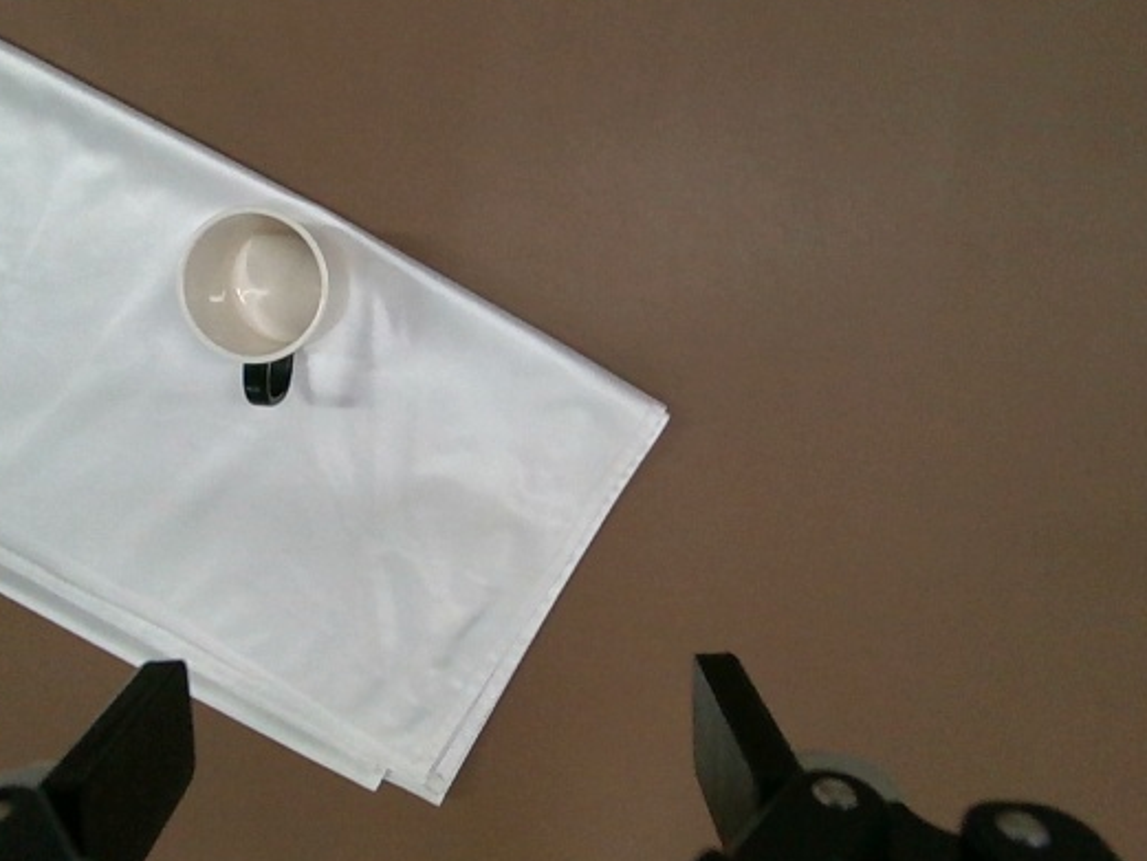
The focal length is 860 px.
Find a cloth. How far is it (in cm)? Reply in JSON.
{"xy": [351, 553], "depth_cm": 61.0}
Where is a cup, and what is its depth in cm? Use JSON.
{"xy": [254, 282], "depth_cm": 59.8}
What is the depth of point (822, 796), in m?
0.10
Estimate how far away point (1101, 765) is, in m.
0.60
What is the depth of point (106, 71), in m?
0.59
